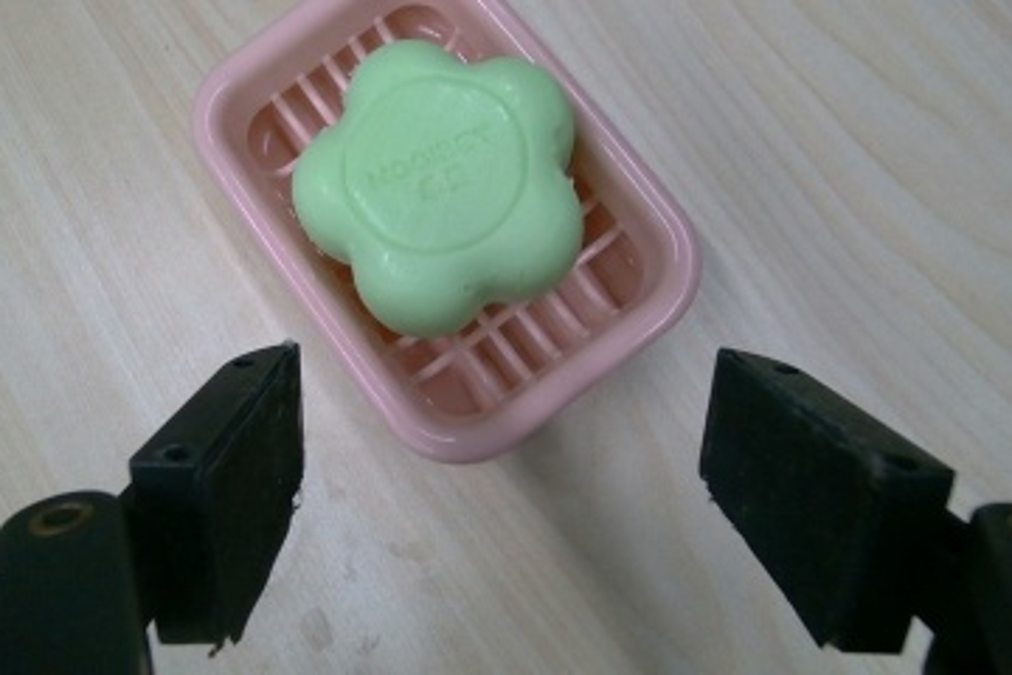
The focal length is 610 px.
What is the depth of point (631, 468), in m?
0.167
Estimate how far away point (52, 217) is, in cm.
19.2
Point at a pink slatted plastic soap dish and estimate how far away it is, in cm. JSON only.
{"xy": [468, 389], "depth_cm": 15.7}
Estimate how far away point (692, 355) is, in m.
0.169
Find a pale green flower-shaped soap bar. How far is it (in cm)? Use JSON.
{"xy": [437, 203], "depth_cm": 12.6}
